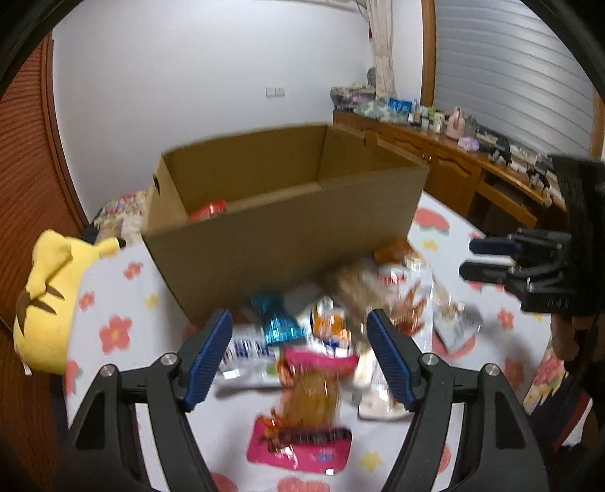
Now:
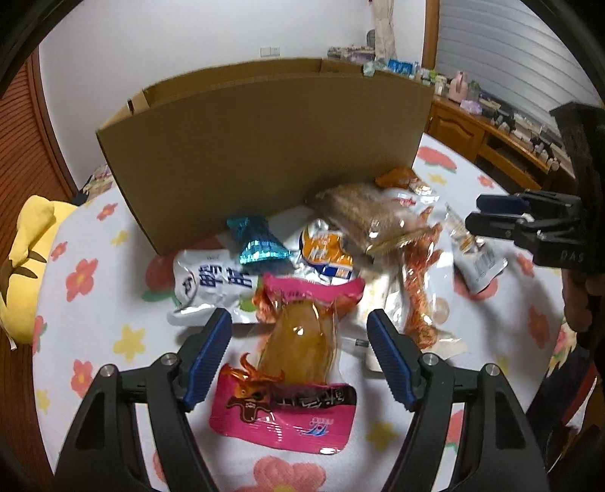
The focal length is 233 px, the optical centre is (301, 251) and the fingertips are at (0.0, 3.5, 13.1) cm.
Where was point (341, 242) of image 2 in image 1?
[343, 321]
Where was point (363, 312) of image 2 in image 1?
[358, 377]
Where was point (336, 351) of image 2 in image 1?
[338, 405]
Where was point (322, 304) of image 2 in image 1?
[329, 373]
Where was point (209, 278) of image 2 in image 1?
[243, 351]
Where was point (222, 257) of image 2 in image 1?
[250, 331]
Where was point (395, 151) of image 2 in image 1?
[393, 227]
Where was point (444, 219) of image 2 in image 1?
[429, 292]
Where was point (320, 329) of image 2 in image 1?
[326, 390]
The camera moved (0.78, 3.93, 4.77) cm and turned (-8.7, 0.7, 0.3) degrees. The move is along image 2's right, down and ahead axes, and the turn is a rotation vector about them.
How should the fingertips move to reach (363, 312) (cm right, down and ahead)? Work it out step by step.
Match in image 1: (358, 377)
Lens distortion: too large to triangulate
Depth ≈ 13.3 cm
Right of the camera ≈ 3.7 cm
Down from the camera ≈ 3.7 cm
From the fingertips = (right, down, depth) - fingertips = (3.7, 3.7, 13.3) - (0.0, 3.5, 13.1) = (3.7, 0.2, 0.2) cm
Between the fingers? maybe
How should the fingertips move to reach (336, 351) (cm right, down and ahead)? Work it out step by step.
Match in image 1: (338, 405)
Lens distortion: too large to triangulate
Depth ≈ 13.2 cm
Right of the camera ≈ 2.2 cm
Down from the camera ≈ 6.1 cm
From the fingertips = (right, down, depth) - fingertips = (2.2, 6.1, 13.2) - (0.0, 3.5, 13.1) = (2.2, 2.6, 0.1) cm
Between the fingers? no
